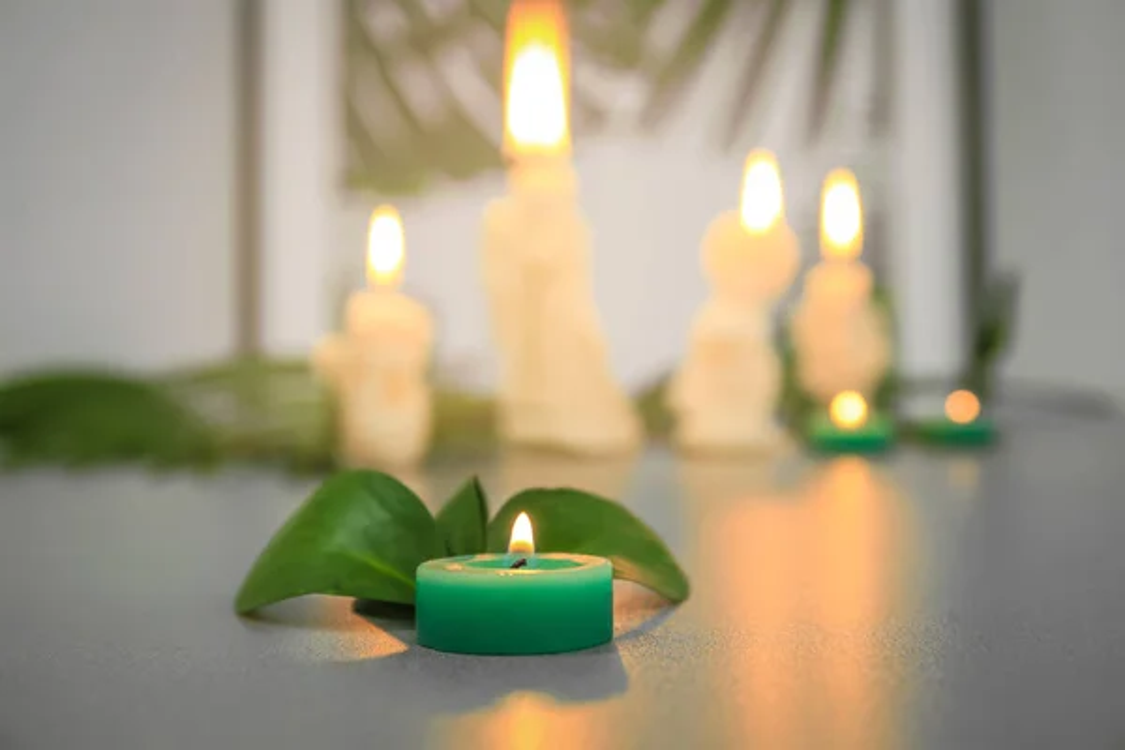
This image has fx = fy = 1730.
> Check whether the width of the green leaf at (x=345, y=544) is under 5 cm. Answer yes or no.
Yes.
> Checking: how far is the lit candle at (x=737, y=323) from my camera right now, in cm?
About 73.1 cm.
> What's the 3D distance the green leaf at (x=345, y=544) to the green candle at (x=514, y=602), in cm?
Somewhere around 4.2 cm.
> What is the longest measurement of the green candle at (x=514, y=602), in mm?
close to 36 mm
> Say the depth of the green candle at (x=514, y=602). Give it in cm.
31.9 cm.
